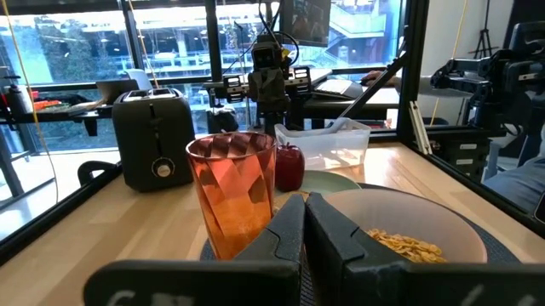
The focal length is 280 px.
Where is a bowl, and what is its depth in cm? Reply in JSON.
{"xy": [390, 211], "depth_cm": 34.4}
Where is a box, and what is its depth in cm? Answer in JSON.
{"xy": [332, 145], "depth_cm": 58.1}
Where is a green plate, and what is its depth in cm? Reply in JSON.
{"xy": [322, 182], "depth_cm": 52.4}
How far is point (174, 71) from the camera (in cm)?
321.6
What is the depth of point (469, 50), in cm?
306.5
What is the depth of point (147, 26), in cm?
306.5
